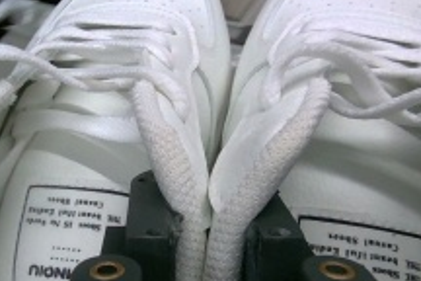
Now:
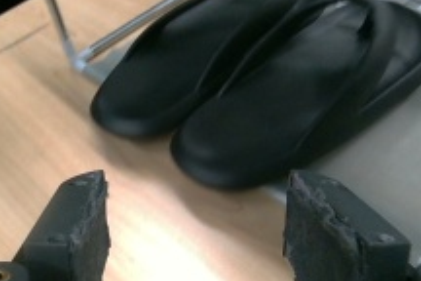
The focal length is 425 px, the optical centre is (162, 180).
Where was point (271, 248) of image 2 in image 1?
out of view
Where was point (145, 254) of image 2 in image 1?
out of view
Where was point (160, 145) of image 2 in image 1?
out of view
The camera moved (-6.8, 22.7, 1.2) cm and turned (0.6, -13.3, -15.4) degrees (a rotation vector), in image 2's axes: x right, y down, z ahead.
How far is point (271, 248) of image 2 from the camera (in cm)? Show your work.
Same point in image 1: out of view, so can't triangulate
Depth ≈ 28.7 cm
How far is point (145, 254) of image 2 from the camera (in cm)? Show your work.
Same point in image 1: out of view, so can't triangulate
Depth ≈ 29.9 cm
